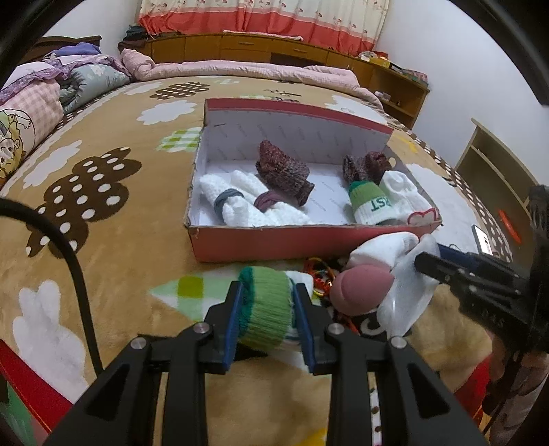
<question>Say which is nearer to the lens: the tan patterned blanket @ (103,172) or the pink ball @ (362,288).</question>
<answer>the pink ball</answer>
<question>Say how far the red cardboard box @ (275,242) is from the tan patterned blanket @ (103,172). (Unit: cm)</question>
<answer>29.5 cm</answer>
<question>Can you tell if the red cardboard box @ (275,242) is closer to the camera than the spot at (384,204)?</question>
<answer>yes</answer>
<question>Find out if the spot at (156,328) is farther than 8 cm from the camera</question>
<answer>yes</answer>
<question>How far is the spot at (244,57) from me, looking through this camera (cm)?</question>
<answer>158.8 cm</answer>
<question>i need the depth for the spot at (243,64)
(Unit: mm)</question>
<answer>855 mm</answer>
